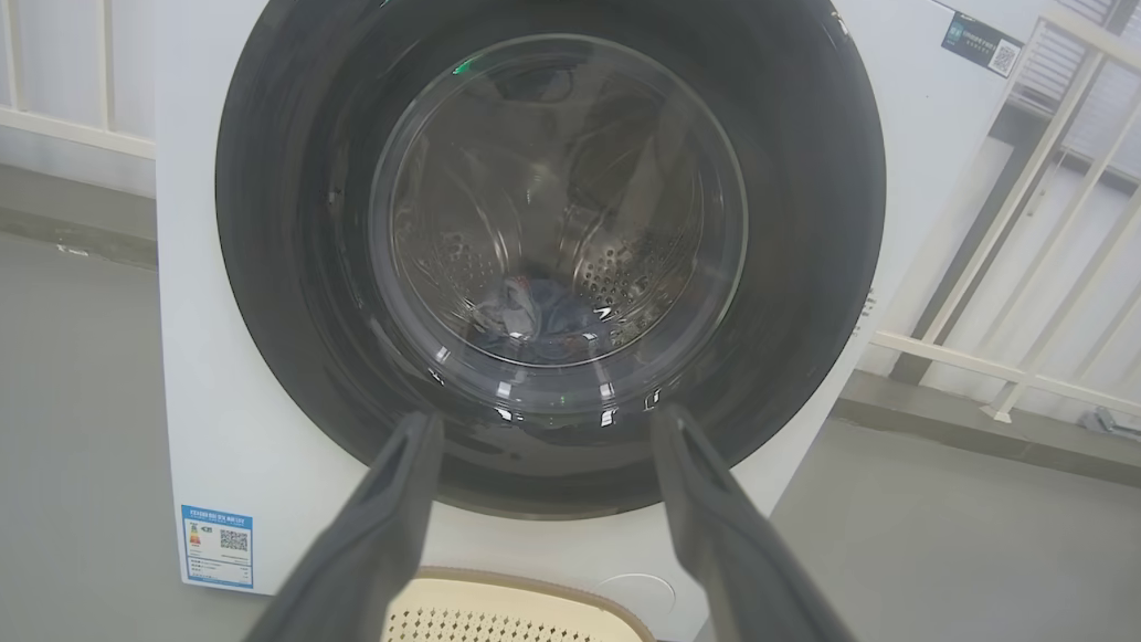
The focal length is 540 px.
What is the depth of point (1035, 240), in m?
1.481
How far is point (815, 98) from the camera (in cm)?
35.3
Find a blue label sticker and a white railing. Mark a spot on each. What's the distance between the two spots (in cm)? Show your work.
Blue label sticker: at (215, 528), depth ≈ 52.0 cm
White railing: at (1026, 374), depth ≈ 162.0 cm
Offset across the image ≈ 177.6 cm
Depth offset = 162.0 - 52.0 = 110.0 cm
Total distance = √(offset across the image² + depth offset²) = √(177.6² + 110.0²) = 208.9 cm
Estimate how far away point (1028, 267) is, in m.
1.513
